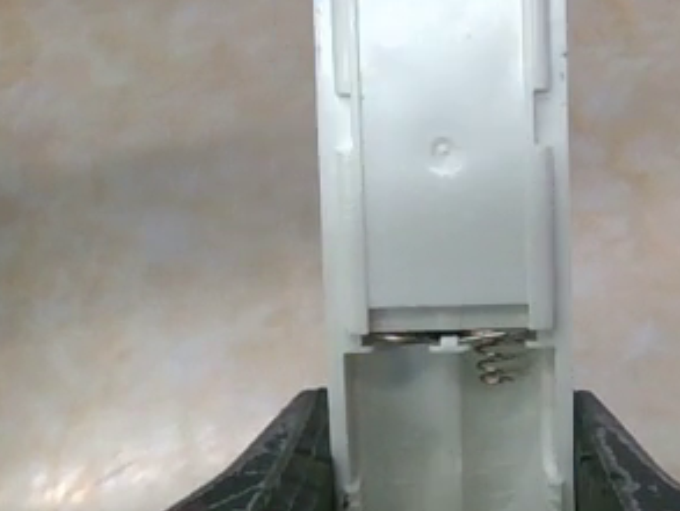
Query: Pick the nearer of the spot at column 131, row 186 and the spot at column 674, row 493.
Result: The spot at column 674, row 493.
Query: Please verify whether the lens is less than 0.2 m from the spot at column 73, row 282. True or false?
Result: False.
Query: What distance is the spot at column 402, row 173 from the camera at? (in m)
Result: 0.115 m.
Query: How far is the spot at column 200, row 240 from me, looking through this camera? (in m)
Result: 0.523 m.
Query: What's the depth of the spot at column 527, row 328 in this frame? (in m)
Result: 0.116 m.
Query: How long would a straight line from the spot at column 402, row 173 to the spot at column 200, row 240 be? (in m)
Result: 0.414 m.
